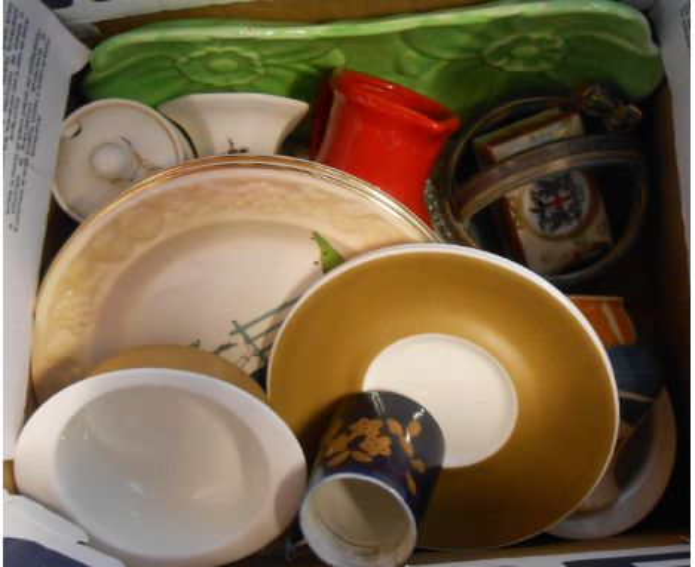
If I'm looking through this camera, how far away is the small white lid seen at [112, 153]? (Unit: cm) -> 61.6 centimetres
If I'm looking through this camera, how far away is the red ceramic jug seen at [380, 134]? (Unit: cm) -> 59.4 centimetres
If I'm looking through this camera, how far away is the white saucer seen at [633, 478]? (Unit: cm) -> 62.1 centimetres
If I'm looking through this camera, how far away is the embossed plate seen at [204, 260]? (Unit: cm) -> 59.6 centimetres
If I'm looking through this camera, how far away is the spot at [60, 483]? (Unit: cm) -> 54.7 centimetres
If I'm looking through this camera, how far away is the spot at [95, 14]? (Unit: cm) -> 59.7 centimetres
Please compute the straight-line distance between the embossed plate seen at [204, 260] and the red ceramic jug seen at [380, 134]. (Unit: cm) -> 11.4 centimetres
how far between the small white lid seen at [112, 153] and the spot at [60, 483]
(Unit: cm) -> 18.0 centimetres
